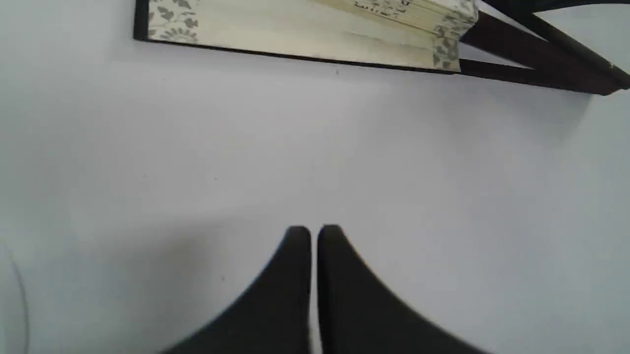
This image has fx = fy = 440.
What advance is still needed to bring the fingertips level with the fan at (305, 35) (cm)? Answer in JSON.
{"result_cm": 15.6}
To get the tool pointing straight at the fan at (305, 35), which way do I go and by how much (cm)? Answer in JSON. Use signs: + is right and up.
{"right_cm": -0.3, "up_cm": 4.5}
